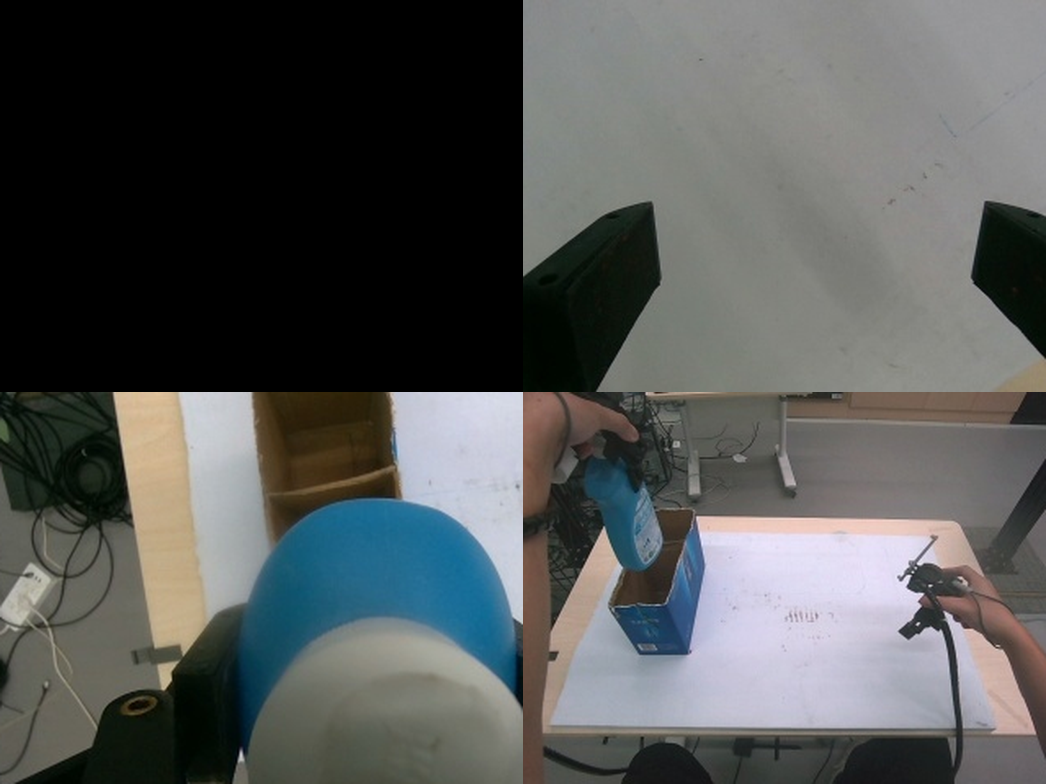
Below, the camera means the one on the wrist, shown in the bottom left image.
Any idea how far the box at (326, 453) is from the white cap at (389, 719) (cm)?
42.1cm

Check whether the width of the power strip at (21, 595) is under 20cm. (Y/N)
Y

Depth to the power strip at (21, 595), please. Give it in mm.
1202mm

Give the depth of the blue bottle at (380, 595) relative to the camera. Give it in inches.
2.9in

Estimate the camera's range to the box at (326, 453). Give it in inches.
17.0in

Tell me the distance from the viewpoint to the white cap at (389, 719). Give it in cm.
5.3cm

